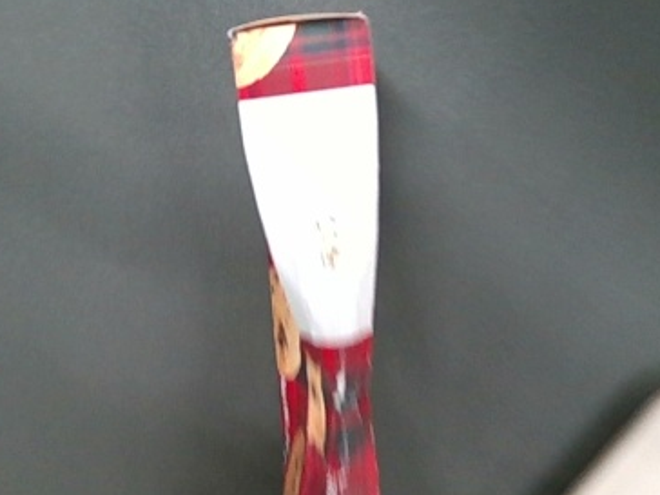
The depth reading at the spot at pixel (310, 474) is 209 mm.
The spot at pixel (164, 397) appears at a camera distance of 309 mm.
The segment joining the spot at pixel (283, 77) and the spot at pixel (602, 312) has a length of 188 mm.
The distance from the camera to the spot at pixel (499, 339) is 300 mm.
